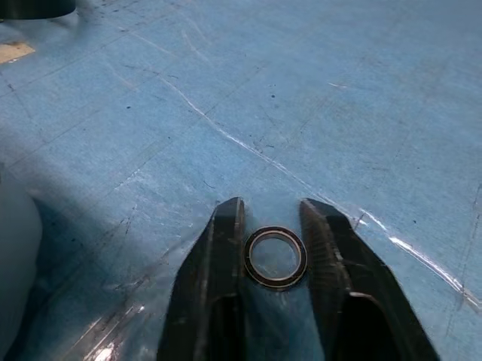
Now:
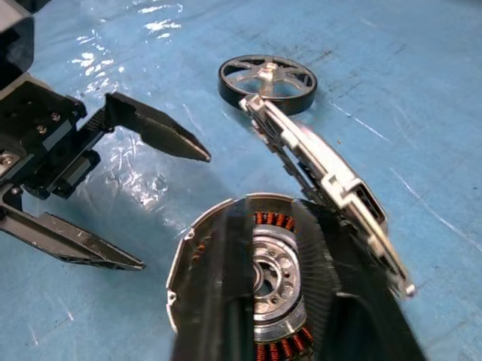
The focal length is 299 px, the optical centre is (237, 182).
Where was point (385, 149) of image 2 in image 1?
[165, 63]
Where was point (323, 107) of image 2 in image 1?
[89, 23]
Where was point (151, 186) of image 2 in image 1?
out of view
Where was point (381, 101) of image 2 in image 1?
[169, 15]
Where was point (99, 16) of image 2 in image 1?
out of view
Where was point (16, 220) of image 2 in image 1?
out of view
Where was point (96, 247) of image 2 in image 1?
out of view
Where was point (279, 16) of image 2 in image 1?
out of view
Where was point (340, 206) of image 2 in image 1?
moved
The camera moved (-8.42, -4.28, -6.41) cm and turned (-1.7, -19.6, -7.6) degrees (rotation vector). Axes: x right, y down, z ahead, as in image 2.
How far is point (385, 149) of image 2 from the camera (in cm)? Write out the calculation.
Match in image 1: (165, 63)
Lens distortion: small
Corrected for the turn = (165, 63) rotated by (1.7, 19.6, 7.6) degrees = (285, 53)
Shift in x = 285 - 385 = -100 px
Pixels from centre = 285 - 237 = 48 px
Depth = (focal length * move right - pixels from centre * move ahead) / shift = (299 * (-8.42) - 48 * (-6.41)) / (-100) = (-2517.58 - (-307.68)) / (-100) = -2209.9 / (-100) = 22.1 cm
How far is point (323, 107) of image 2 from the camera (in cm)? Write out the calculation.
Match in image 1: (89, 23)
Lens distortion: small
Corrected for the turn = (89, 23) rotated by (1.7, 19.6, 7.6) degrees = (221, 16)
Shift in x = 221 - 323 = -102 px
Pixels from centre = 221 - 237 = -16 px
Depth = (focal length * move right - pixels from centre * move ahead) / shift = (299 * (-8.42) - (-16) * (-6.41)) / (-102) = (-2517.58 - 102.56) / (-102) = -2620.14 / (-102) = 25.7 cm
